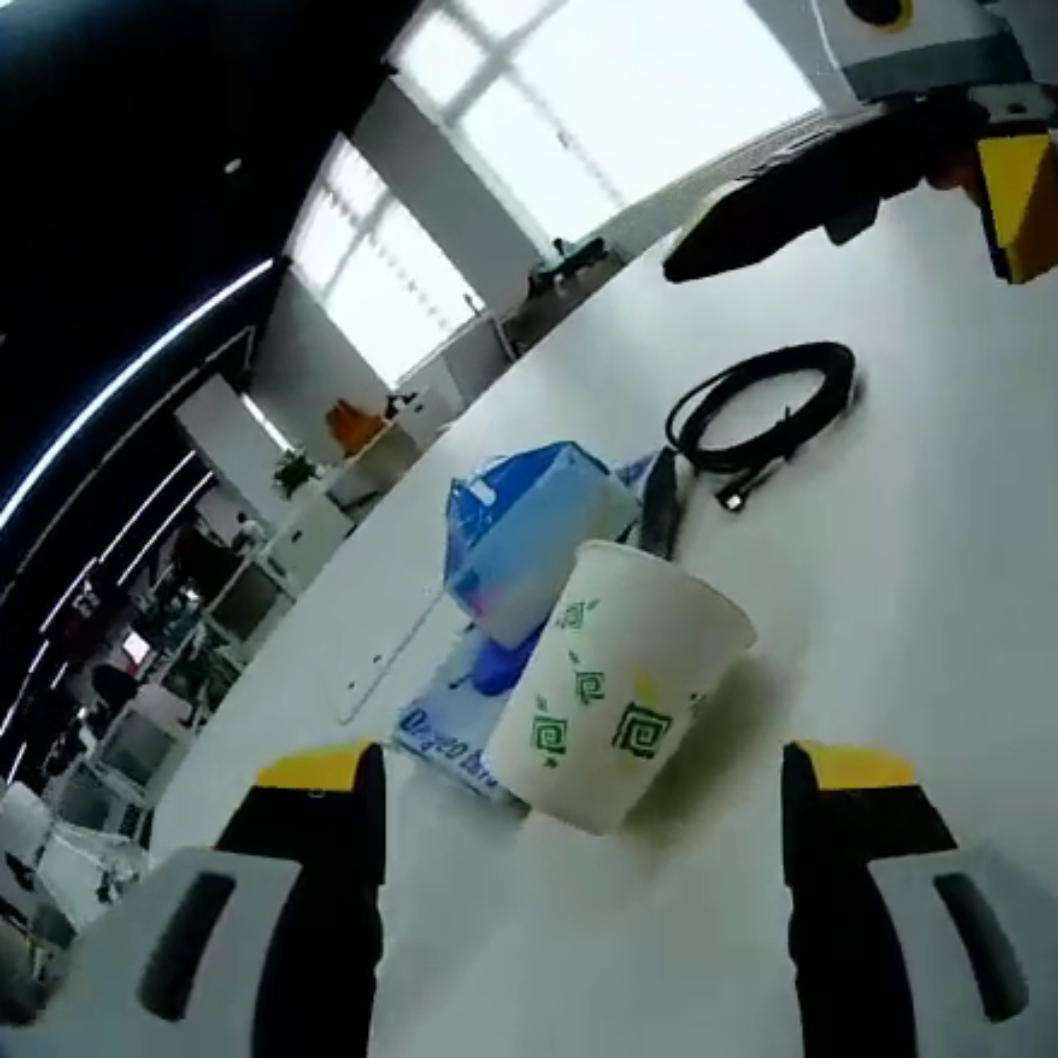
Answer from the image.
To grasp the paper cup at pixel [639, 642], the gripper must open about 5.5 cm.
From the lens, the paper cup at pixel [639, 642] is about 14.7 cm away.
